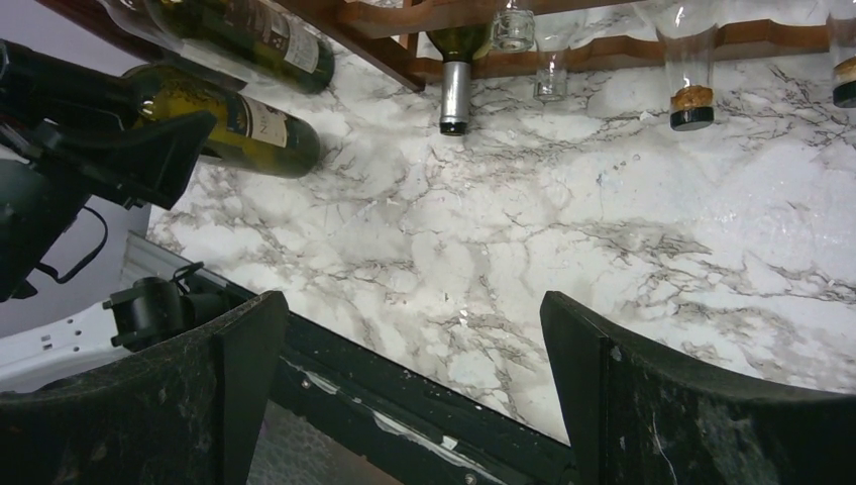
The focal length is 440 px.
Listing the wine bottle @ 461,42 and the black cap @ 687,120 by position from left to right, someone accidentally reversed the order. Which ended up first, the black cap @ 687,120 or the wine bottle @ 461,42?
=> the black cap
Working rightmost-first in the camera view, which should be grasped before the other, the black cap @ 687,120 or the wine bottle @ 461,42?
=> the black cap
